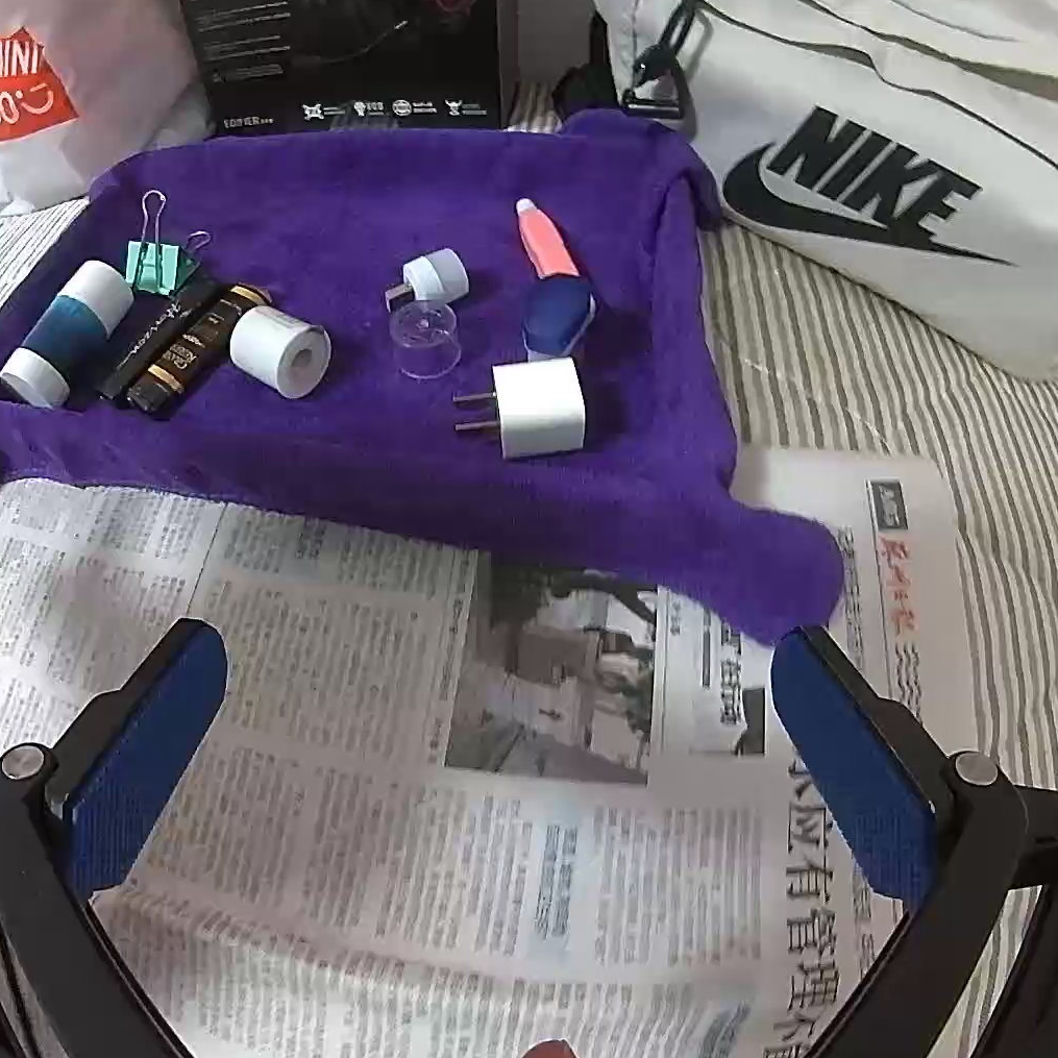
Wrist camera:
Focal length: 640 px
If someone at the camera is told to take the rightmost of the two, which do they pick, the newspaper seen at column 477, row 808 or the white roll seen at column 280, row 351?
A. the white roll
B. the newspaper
B
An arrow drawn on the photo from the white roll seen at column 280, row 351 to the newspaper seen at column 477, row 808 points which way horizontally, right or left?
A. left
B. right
B
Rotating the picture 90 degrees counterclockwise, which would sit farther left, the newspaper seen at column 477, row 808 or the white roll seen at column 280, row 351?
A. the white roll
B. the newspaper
A
